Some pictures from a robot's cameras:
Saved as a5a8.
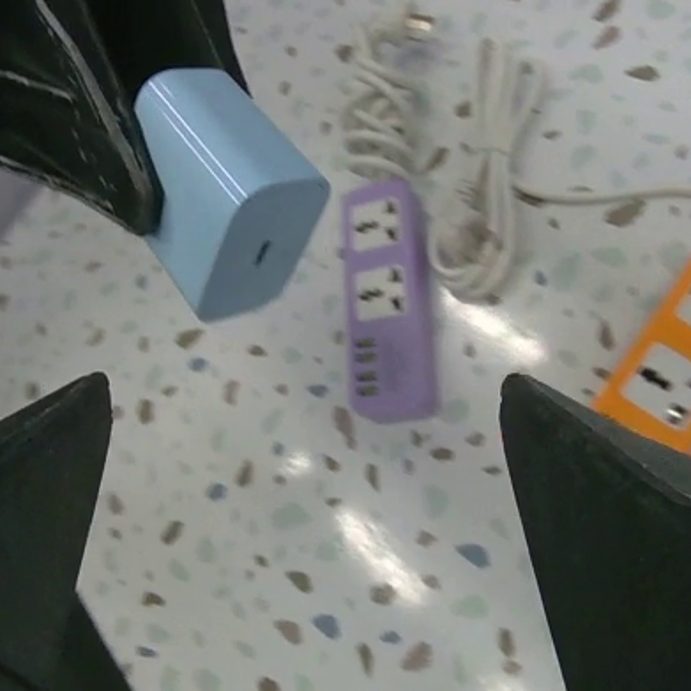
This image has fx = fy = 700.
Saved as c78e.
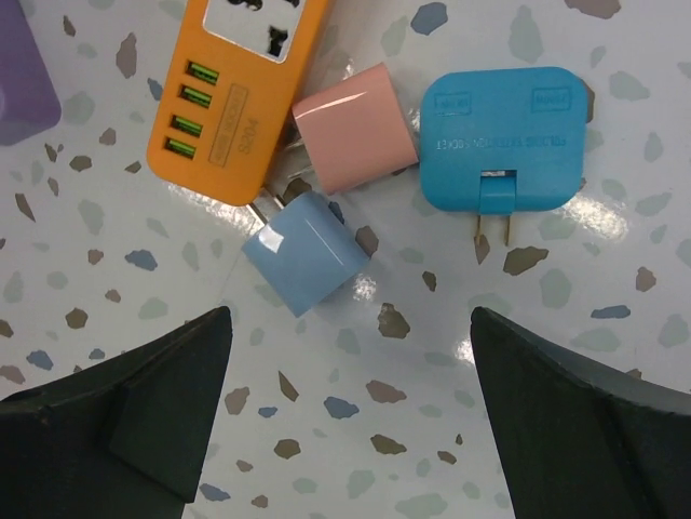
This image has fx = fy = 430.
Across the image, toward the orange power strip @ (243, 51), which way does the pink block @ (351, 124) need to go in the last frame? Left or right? left
